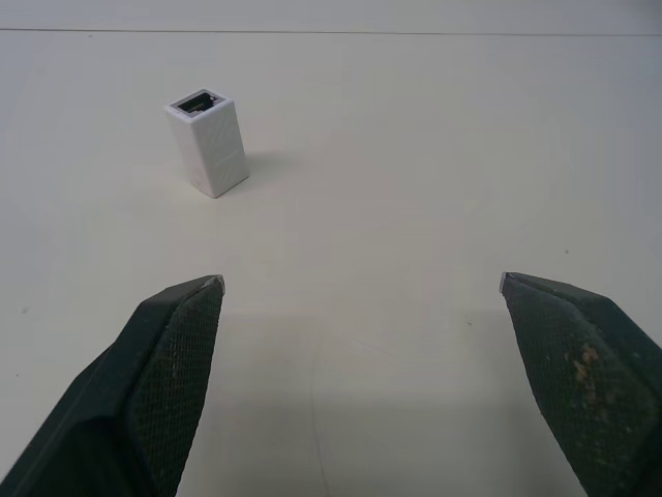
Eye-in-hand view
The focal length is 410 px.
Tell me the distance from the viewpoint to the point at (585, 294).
74 mm or so.
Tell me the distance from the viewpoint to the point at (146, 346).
64 mm or so.
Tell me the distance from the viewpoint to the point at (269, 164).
178 mm or so.
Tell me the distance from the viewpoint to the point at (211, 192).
164 mm or so.
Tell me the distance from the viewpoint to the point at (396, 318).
125 mm or so.
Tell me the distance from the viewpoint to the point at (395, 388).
111 mm or so.
